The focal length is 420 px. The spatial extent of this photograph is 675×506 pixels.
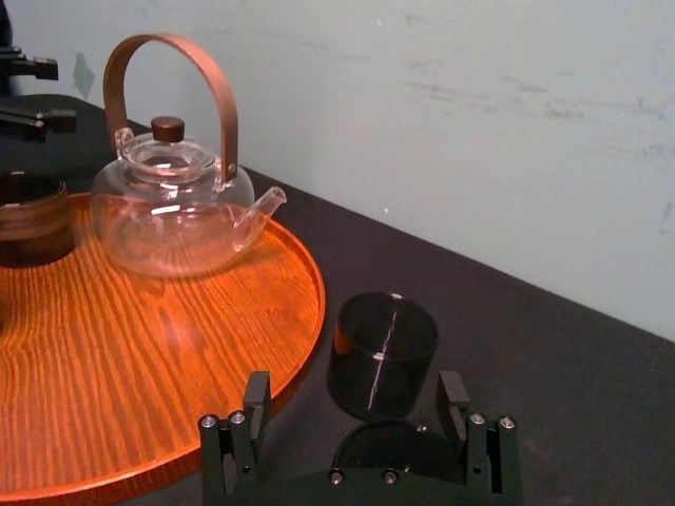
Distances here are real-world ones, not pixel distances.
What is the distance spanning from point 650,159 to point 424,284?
22.1cm

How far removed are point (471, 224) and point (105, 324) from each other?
1.196ft

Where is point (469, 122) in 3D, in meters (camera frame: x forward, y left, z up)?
(0.419, -0.132, 0.138)

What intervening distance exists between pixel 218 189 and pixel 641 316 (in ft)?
1.37

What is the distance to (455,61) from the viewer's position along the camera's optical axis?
15.90 inches

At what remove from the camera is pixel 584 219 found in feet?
1.30

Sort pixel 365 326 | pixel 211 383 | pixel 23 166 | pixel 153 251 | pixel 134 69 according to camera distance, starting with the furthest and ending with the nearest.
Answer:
pixel 134 69 > pixel 23 166 > pixel 153 251 > pixel 365 326 > pixel 211 383

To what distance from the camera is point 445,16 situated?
0.39 metres

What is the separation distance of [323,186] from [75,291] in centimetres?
31.4

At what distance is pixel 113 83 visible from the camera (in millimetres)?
341

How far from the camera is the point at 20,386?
25.3cm

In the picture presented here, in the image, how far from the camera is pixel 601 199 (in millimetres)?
384

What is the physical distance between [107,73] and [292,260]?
0.22 m

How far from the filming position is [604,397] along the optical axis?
31.0 centimetres

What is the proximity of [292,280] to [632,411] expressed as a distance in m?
0.28

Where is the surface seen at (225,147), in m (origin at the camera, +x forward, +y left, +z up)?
(0.322, 0.089, 0.087)

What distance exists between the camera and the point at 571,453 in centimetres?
26.5

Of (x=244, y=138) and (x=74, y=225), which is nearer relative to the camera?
(x=74, y=225)

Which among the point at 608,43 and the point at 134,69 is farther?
the point at 134,69

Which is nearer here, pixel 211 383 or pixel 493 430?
pixel 493 430

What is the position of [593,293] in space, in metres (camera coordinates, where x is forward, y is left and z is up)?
(0.419, -0.257, -0.035)

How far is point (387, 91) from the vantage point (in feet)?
1.48

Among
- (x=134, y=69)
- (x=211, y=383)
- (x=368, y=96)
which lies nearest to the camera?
(x=211, y=383)
